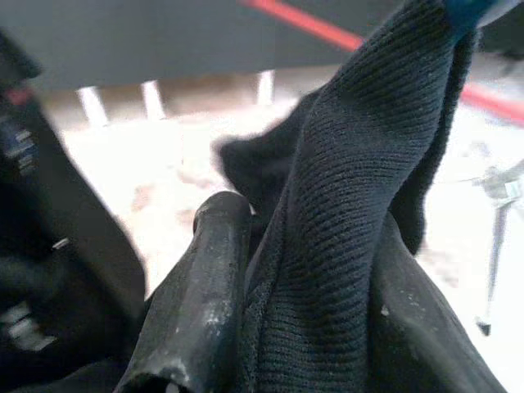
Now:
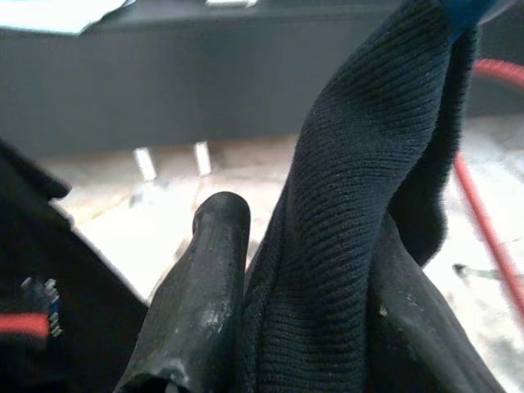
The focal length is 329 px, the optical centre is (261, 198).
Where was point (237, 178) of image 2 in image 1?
[189, 123]
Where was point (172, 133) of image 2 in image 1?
[120, 70]
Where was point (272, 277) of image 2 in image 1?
on the gripper
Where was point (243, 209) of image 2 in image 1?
on the gripper
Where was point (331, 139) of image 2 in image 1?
on the gripper
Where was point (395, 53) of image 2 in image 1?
on the gripper
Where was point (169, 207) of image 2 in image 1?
[122, 150]
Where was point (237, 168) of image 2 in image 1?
[188, 113]
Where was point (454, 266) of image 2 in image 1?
hidden
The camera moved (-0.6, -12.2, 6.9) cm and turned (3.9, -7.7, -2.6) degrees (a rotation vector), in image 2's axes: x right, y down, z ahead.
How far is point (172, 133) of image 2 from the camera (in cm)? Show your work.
Match in image 1: (120, 70)
Lens distortion: small
Corrected for the turn = (120, 70) rotated by (-3.9, 7.7, 2.6) degrees = (177, 95)
Shift in y = 95 − 133 = -38 px
Pixels from centre = 95 − 198 = -103 px
Depth = (focal length × move down − pixels from centre × move ahead) / shift = (329 × (-12.2) − (-103) × 6.9) / (-38) = (-4013.8 − (-710.7)) / (-38) = -3303.1 / (-38) = 86.9 cm
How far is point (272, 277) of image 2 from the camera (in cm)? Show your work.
Match in image 1: it moves with the camera, so can't triangulate
Depth by eye ≈ 6.7 cm
